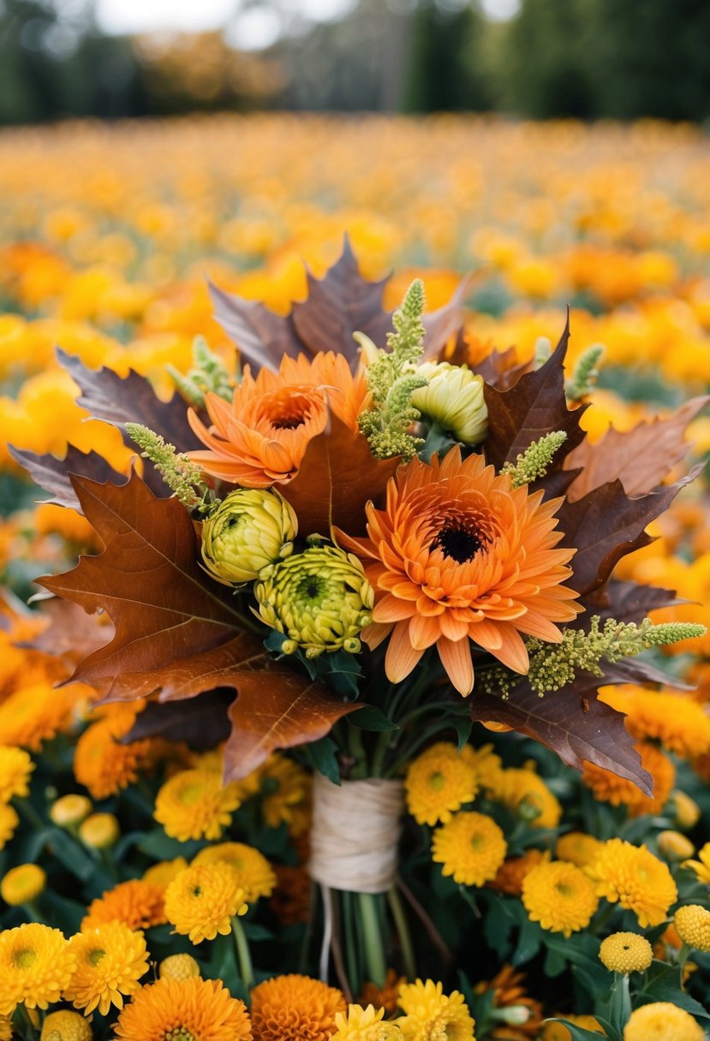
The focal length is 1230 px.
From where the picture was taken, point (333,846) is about 61.3 cm away.
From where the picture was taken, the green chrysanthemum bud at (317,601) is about 49.1 cm away.
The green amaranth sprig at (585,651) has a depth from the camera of 51.6 cm.
